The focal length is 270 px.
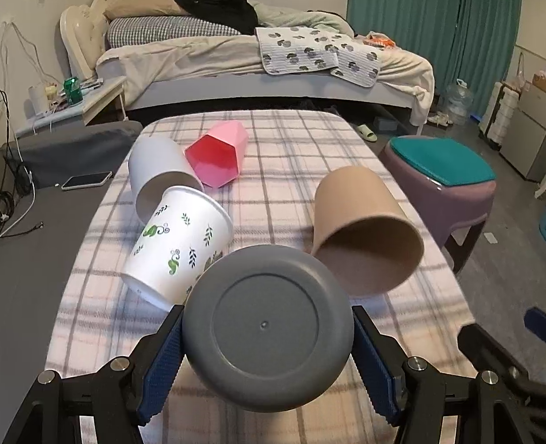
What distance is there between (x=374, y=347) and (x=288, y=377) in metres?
0.032

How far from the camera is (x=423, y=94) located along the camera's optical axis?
53.32 inches

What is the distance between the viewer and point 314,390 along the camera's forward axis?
3.32 inches

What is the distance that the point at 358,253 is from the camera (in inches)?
9.63

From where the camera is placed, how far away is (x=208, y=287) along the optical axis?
0.099m

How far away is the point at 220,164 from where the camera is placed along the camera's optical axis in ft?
0.997

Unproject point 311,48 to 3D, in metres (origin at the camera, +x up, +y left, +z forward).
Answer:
(0.904, -0.202, 1.198)

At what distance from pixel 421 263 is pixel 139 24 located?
1.762 metres

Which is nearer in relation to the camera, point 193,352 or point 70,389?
point 70,389

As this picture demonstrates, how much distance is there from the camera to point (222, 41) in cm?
116.2

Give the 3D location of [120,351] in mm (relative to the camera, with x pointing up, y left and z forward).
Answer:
(-99, 119, 170)

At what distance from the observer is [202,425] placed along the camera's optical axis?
0.454ft

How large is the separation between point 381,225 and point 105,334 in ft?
0.862

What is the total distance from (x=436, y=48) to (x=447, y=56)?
0.701 feet

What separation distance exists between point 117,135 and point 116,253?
558 millimetres

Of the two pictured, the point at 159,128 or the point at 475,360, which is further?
the point at 159,128

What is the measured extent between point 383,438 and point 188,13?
1.838 metres

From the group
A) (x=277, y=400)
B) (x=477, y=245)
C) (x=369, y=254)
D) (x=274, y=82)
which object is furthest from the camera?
(x=274, y=82)

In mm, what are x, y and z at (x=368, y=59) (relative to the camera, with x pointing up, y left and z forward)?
(897, -522, 1235)

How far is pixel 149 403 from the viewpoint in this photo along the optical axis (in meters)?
0.060

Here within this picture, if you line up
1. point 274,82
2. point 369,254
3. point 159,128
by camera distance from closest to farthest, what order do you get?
point 369,254, point 159,128, point 274,82

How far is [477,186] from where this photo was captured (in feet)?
1.558
